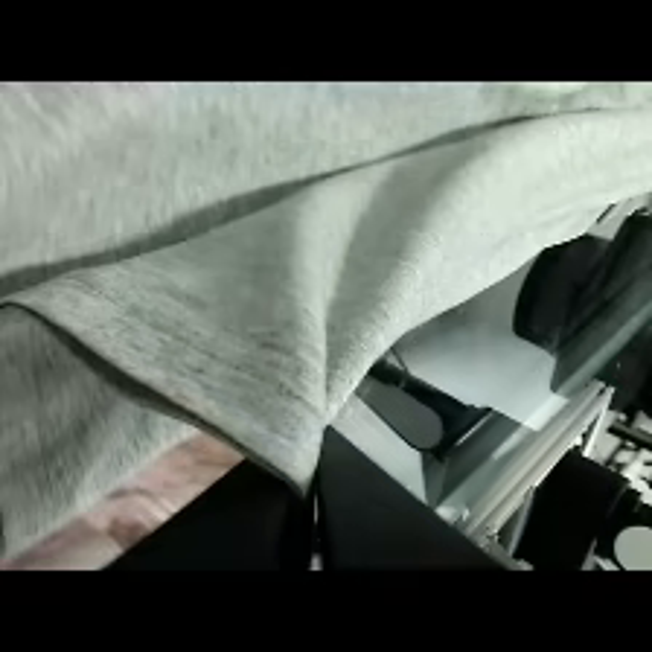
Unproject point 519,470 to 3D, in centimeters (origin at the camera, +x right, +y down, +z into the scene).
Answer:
(21.7, 13.4, 70.2)

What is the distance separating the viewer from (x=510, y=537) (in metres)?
0.770

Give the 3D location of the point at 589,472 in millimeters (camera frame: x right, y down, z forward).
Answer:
(308, 147, 752)

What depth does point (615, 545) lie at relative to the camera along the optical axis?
0.718 meters

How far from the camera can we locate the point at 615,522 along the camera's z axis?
2.383 feet

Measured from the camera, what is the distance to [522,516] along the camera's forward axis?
2.501 feet

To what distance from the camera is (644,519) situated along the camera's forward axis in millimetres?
714

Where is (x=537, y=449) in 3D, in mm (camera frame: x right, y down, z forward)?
(241, 116, 721)

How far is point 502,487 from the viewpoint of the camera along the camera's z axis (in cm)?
67.8

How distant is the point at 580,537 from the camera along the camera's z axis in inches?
29.05

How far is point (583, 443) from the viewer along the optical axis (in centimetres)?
87.8

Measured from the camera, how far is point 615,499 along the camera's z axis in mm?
726
